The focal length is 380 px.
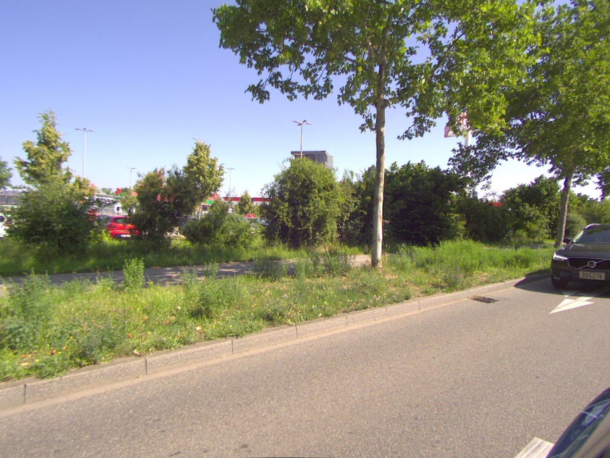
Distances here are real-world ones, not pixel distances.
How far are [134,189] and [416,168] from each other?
17030 millimetres

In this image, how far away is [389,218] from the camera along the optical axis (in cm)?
2115

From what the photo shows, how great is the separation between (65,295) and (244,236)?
8777mm

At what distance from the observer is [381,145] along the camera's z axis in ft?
30.8

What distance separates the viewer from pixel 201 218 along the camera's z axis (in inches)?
591

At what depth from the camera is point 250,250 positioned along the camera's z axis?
1523 centimetres

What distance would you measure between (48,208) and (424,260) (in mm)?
11113

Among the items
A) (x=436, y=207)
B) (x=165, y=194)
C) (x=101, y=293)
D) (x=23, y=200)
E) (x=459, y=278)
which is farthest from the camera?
(x=436, y=207)

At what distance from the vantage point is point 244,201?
61836 mm

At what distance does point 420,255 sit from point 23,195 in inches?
489

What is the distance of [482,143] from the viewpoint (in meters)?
21.3

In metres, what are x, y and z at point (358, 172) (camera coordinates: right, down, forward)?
(2.85, -2.93, 20.56)

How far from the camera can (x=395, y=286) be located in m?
8.12

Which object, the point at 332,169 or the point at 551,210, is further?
the point at 551,210

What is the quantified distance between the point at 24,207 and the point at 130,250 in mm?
3153

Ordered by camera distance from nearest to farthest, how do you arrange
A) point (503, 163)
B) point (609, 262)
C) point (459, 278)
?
point (459, 278) < point (609, 262) < point (503, 163)

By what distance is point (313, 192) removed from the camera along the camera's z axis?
16197 millimetres

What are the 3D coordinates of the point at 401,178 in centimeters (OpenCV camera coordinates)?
(596, -300, 2371)

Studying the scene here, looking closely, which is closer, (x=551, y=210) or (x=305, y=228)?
(x=305, y=228)

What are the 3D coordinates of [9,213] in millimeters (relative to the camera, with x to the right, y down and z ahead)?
(-8655, -429, 10722)

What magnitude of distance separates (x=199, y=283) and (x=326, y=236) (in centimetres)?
916

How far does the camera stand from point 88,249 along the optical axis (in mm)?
11569

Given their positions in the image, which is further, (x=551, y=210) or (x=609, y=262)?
(x=551, y=210)
